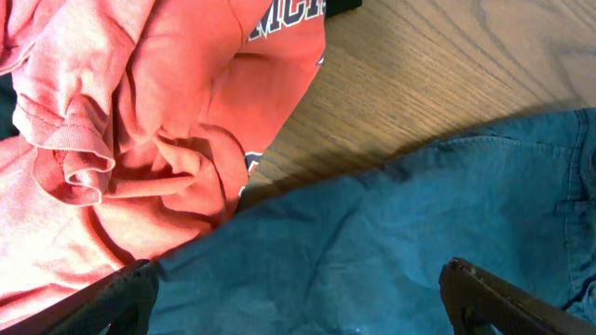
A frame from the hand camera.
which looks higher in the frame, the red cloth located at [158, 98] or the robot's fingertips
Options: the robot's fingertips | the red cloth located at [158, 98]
the red cloth located at [158, 98]
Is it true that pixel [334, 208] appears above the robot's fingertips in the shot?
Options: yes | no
yes
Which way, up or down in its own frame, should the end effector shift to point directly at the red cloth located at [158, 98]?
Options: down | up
up
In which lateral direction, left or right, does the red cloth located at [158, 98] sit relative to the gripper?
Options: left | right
left
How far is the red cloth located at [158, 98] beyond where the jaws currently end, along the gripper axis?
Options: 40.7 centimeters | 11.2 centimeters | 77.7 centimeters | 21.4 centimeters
11.2 centimeters
